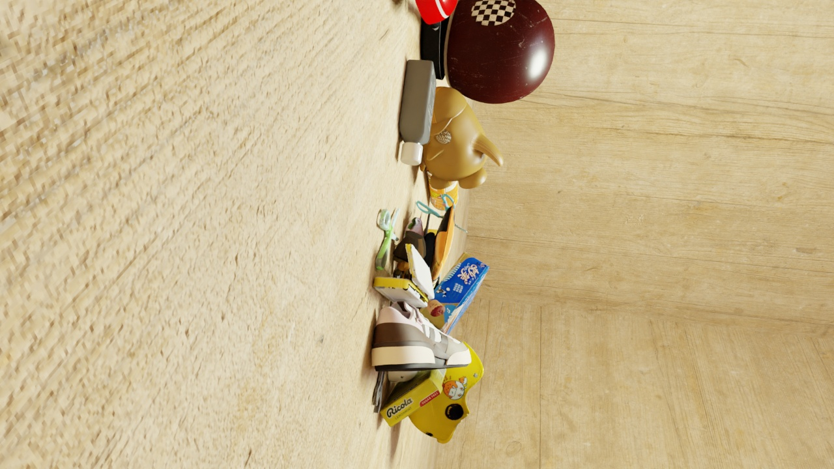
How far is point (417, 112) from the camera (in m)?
1.031
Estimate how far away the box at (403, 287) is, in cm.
102.7
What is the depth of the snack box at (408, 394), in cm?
120.2
